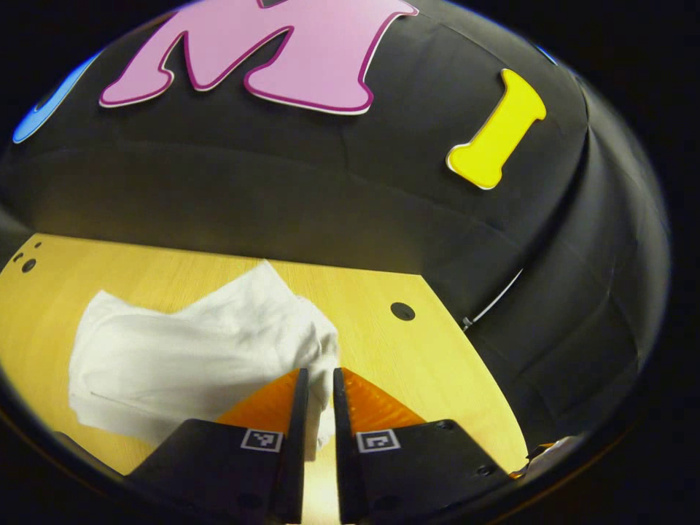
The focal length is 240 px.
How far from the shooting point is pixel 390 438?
0.055 meters

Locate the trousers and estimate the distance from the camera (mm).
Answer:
(184, 356), 182 mm

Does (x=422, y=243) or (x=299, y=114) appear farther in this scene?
(x=422, y=243)

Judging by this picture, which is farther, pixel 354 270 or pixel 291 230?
pixel 354 270

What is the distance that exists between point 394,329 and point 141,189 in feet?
1.675

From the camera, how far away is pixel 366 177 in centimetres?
30.3

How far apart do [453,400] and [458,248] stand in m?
0.355

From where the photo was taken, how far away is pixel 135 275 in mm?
267

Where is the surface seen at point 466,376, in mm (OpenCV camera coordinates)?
(246, 259, 383)

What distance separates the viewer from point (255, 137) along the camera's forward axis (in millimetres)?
223

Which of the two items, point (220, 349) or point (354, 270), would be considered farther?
point (354, 270)

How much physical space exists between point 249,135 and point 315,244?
234 millimetres

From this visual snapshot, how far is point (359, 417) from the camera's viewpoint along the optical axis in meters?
0.075

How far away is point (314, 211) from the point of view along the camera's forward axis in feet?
1.112

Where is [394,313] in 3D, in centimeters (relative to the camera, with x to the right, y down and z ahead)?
(9.2, 11.5, 45.7)

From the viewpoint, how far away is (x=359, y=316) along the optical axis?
41.4 centimetres

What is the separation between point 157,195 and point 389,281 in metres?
0.497

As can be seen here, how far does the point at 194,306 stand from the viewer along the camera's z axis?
0.259 meters
